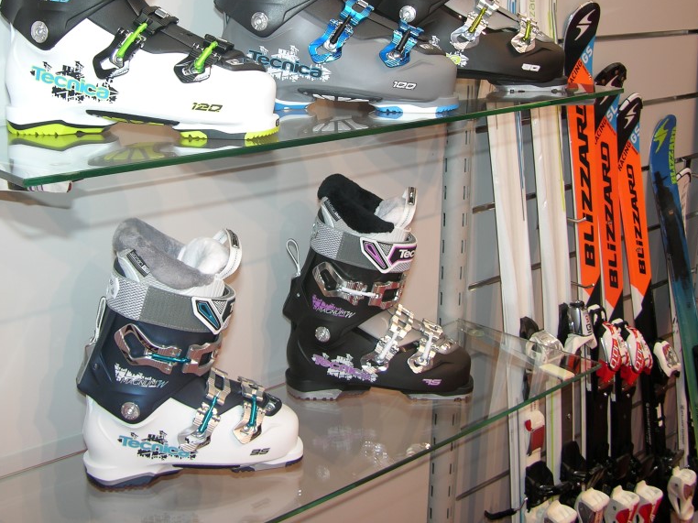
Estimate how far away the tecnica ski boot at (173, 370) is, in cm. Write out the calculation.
Opposite edges: (138, 219), (138, 484)
Physical size ≈ 33.2 cm
Size in the image = 484 − 219 = 265 px
Focal length ≈ 950 px
Distance from the camera = focal length × physical size ÷ size in the image = 950 × 33.2 ÷ 265 = 119.0 cm
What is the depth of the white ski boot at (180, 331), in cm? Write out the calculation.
Opposite edges: (138, 219), (138, 484)
Physical size ≈ 33.2 cm
Size in the image = 484 − 219 = 265 px
Distance from the camera = focal length × physical size ÷ size in the image = 950 × 33.2 ÷ 265 = 119.0 cm
